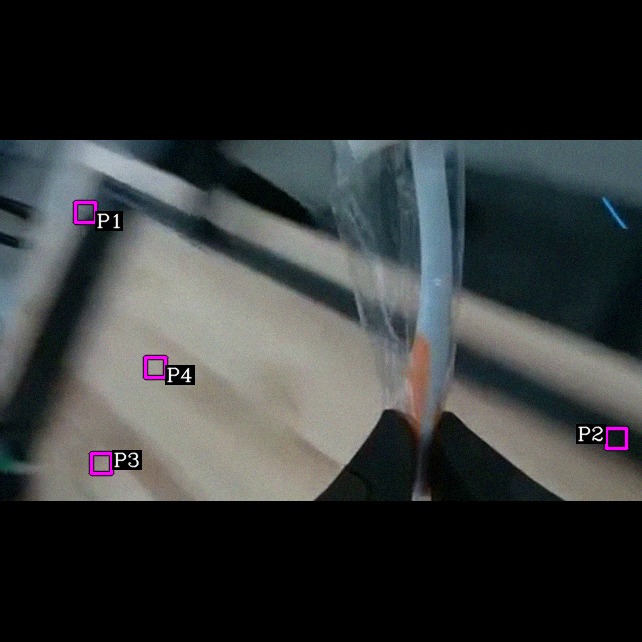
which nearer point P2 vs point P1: point P2
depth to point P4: 18 inches
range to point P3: 19 inches
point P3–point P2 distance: 18 inches
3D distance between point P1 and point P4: 8 inches
